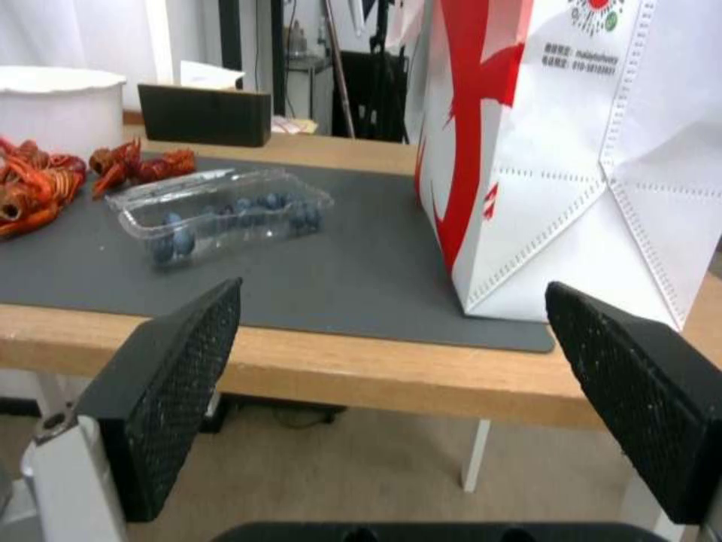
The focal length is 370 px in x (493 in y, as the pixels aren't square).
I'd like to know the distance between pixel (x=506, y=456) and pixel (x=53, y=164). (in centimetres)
Approximately 128.9 centimetres

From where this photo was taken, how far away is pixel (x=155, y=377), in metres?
Approximately 0.078 metres

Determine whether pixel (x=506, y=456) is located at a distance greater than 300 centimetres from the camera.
No

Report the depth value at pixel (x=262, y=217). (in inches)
Approximately 15.7 inches

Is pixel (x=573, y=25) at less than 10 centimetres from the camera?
No

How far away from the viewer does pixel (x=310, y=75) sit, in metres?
Approximately 1.895 metres

